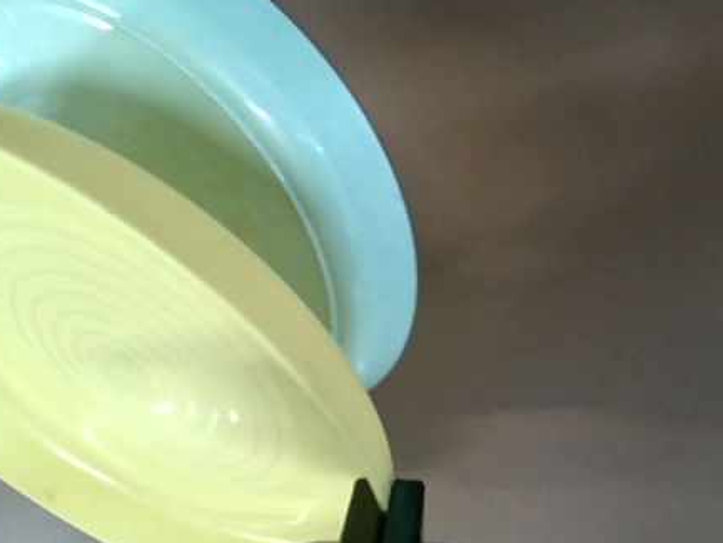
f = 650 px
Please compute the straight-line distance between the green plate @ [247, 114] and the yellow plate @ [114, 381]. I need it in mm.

roughly 86 mm

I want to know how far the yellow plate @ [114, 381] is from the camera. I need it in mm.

roughly 193 mm

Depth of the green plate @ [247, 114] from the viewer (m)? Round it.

roughly 0.17 m

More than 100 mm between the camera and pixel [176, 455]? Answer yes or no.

yes

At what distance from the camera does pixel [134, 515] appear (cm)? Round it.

roughly 21 cm

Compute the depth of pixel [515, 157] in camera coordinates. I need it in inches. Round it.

roughly 6 in

